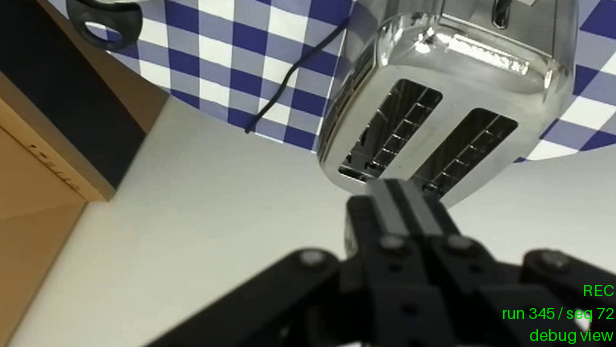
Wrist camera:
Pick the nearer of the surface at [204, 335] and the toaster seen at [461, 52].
The surface at [204, 335]
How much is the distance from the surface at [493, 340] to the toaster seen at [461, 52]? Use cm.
Approximately 30.2 cm
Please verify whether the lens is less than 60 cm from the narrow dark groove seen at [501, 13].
Yes
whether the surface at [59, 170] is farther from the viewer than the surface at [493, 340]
Yes
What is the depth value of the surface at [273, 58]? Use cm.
Approximately 69.0 cm
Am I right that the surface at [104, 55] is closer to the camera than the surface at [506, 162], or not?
No
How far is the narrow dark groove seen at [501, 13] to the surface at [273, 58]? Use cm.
Approximately 35.7 cm
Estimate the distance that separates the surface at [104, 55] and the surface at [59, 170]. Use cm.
Approximately 24.9 cm
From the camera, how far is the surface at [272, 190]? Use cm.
Approximately 100.7 cm
